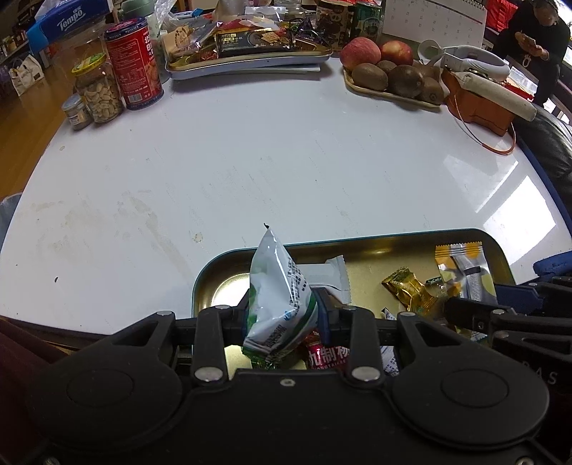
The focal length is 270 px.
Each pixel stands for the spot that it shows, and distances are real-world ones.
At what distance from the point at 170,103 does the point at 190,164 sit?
0.175m

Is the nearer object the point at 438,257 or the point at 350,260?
the point at 438,257

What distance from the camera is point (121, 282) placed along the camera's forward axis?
22.9cm

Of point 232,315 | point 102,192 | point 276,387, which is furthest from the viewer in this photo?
point 102,192

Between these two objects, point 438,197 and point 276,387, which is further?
point 438,197

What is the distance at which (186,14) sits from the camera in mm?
614

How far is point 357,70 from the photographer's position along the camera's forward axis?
0.385 meters

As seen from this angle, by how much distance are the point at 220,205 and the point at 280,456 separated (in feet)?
0.864

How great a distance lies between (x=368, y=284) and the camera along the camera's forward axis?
0.235 meters

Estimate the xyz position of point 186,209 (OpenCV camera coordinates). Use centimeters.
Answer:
(-11.1, -2.6, 27.5)

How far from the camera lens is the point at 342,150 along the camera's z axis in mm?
330

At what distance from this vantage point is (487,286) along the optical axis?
0.487 feet

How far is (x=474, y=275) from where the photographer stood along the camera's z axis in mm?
154

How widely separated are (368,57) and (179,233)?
0.430 meters

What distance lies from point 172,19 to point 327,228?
0.739 metres

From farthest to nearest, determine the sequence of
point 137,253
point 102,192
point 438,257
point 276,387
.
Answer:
point 102,192 > point 137,253 > point 438,257 > point 276,387

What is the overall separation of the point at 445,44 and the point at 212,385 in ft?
2.300

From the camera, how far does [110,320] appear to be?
20.8 centimetres

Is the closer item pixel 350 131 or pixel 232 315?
pixel 232 315

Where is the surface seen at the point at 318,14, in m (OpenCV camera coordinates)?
(0.064, -0.469, 0.425)

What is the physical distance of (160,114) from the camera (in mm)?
367

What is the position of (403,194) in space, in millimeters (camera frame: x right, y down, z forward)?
(139, -47, 299)

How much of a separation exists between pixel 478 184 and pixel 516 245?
0.108 metres
